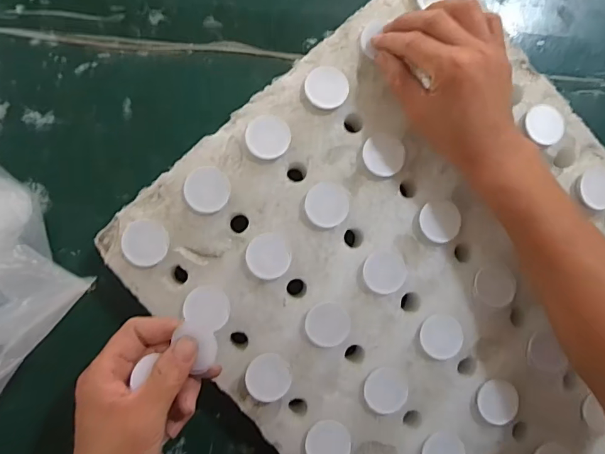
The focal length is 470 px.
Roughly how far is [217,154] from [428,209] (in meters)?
0.172

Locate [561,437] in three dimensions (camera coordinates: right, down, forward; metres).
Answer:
(0.217, 0.176, 0.384)

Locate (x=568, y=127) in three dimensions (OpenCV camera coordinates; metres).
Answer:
(0.226, -0.084, 0.388)

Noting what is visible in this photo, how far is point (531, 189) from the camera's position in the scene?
1.068 feet

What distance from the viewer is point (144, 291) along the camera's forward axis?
357 mm

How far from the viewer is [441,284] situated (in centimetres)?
37.6

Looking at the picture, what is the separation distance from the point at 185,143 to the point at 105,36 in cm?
11.5

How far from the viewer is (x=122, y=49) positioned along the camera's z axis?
40.1 cm

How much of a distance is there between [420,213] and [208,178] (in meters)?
0.169

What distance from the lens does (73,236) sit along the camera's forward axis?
0.390 metres

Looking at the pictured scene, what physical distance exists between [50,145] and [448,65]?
0.321 meters

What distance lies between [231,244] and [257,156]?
71mm

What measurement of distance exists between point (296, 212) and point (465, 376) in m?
0.193

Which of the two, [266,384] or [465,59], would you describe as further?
[266,384]

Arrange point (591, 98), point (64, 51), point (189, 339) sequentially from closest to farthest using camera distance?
point (189, 339) < point (64, 51) < point (591, 98)

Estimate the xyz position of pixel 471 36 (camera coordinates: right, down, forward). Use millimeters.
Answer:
(119, -133, 323)

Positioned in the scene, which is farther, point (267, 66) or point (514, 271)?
point (267, 66)

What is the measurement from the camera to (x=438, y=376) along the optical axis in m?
0.374

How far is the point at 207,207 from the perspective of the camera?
1.178ft

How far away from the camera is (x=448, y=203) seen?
0.376 m

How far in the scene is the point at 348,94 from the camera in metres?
0.375

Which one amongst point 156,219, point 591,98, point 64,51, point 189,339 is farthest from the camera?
point 591,98
